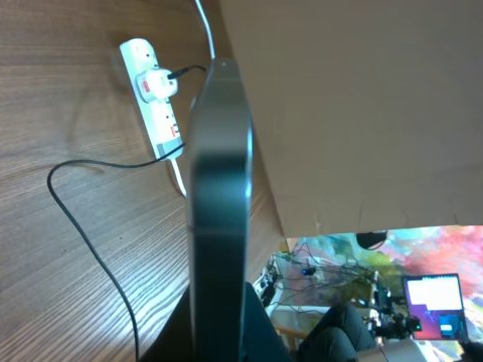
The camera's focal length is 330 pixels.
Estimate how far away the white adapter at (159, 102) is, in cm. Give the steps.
Physical size: about 19.0 cm
Edge pixels: (140, 39), (173, 149)
Size in pixels = sqrt((173 - 140)^2 + (149 - 39)^2) = 115 px
Depth = focal length * physical size / size in pixels = 330 * 19.0 / 115 = 54.5 cm
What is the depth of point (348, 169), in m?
0.840
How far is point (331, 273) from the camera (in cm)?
249.8
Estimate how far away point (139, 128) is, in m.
0.546
